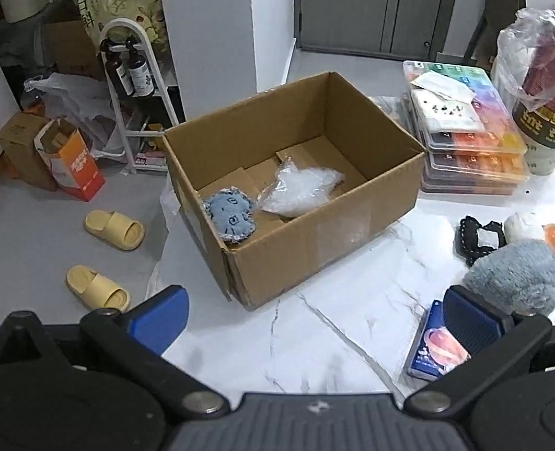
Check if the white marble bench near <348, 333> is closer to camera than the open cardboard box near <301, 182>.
Yes
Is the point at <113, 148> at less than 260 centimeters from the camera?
Yes
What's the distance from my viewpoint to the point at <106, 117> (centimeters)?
124.8 centimeters
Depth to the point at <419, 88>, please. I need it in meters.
0.442 meters
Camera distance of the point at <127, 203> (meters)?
1.336 meters
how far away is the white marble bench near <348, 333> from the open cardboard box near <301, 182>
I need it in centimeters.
15.7 centimeters
